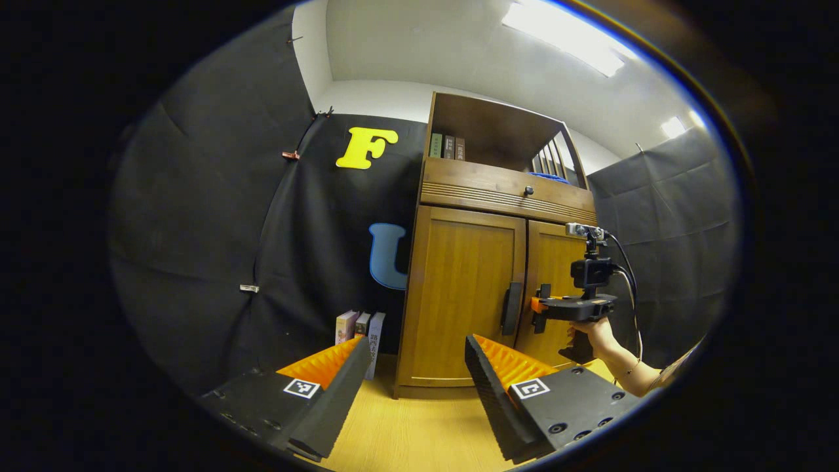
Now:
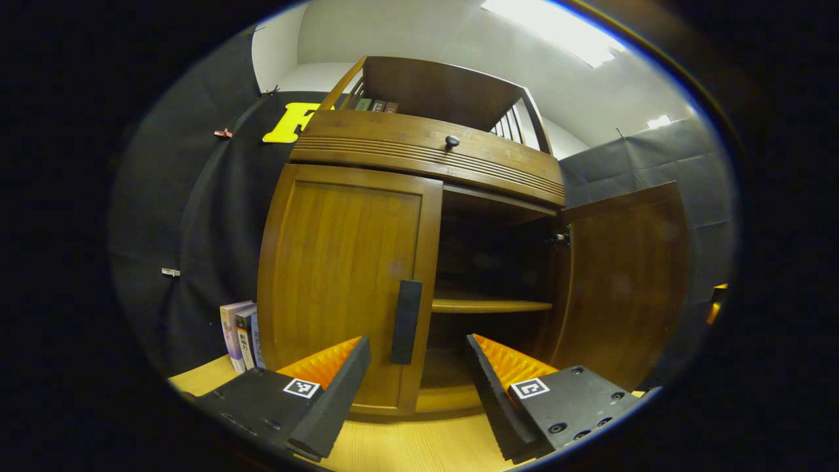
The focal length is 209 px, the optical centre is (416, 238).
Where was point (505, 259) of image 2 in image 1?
hidden
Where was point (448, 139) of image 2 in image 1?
[526, 188]
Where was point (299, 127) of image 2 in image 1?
[369, 154]
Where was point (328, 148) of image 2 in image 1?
[450, 195]
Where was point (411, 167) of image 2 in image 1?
[506, 210]
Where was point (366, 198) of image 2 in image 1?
[483, 232]
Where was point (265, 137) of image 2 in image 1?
[338, 162]
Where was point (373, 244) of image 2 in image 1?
[489, 262]
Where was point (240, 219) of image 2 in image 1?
[326, 238]
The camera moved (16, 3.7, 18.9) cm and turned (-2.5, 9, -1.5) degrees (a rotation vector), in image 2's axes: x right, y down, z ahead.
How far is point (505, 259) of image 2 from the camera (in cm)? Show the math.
Match in image 1: hidden, so can't triangulate
Estimated depth ≈ 57.2 cm
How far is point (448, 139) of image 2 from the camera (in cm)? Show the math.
Match in image 1: (526, 188)
Lens distortion: too large to triangulate
Estimated depth ≈ 33.0 cm
